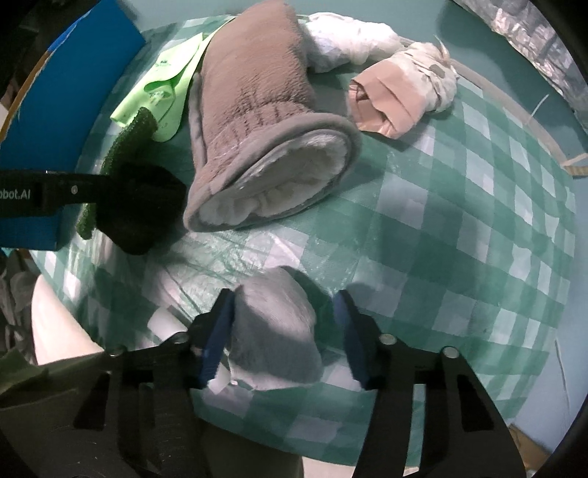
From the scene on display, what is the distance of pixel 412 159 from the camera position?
0.453ft

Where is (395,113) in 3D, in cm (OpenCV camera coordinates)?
(6.8, -7.6, 11.0)

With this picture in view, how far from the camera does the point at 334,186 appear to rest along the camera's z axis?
128 mm

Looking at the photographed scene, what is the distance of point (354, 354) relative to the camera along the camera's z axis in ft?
0.265

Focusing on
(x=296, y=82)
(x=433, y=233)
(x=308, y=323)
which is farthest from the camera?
(x=433, y=233)

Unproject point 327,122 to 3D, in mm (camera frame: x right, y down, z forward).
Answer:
(15, -40, 71)

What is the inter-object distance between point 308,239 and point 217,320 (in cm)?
7.5

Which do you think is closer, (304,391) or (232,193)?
(232,193)

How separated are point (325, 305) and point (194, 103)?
6.05 inches

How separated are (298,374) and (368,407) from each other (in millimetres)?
77

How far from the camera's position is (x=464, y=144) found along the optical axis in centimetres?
13.4

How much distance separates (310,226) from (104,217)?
135 millimetres

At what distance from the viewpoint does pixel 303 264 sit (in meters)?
0.139

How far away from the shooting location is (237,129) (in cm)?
8.4

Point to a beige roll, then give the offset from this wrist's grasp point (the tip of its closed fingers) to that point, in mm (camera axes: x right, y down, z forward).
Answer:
(390, 99), offset (63, -121, -21)

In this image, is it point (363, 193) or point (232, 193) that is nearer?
point (232, 193)

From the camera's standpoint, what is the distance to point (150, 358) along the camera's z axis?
6.4 centimetres

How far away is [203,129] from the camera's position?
0.101m
